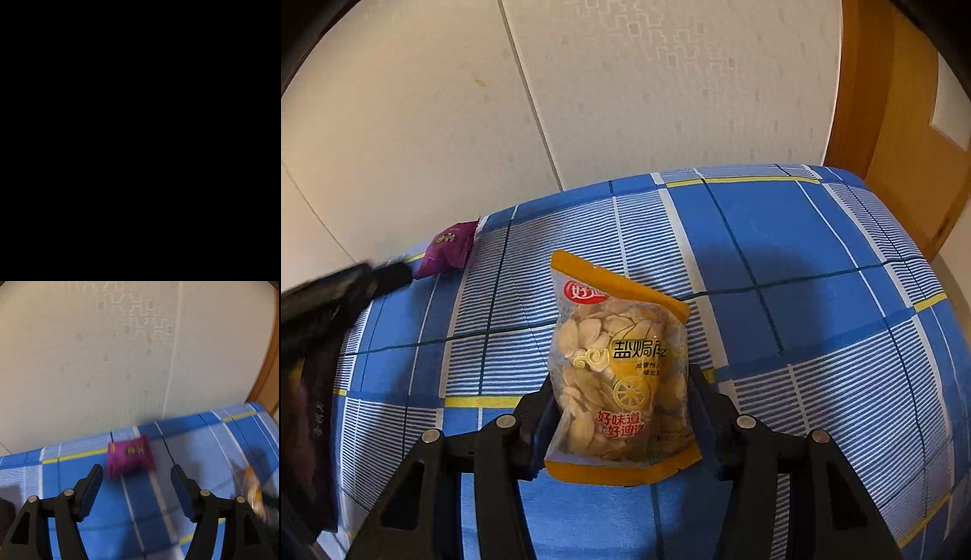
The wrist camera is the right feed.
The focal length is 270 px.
Q: distance between the blue checked cloth at (820, 267) and the surface at (554, 461)?
Answer:
20.1 cm.
How far away from the viewer does the surface at (514, 346) sit?
Answer:
15.7 cm.
Looking at this photo, would you say the surface at (554, 461) is nearer to the camera than the blue checked cloth at (820, 267)?
Answer:
Yes.
